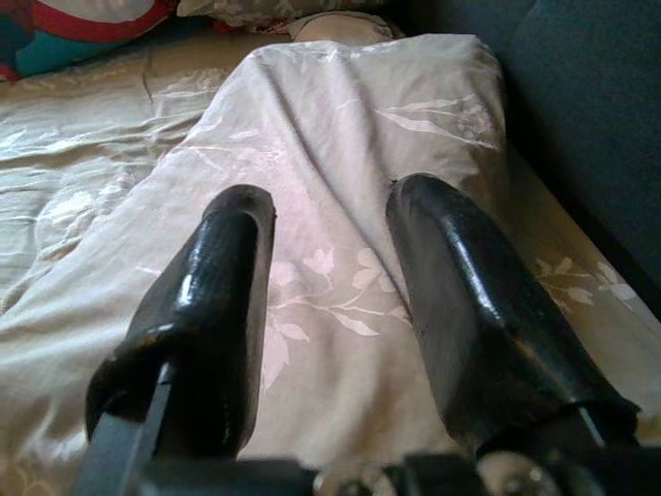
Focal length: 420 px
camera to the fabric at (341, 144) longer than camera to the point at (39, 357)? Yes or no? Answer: yes
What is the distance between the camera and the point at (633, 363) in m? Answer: ~0.353 meters
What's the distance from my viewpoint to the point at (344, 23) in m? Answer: ~0.727 meters
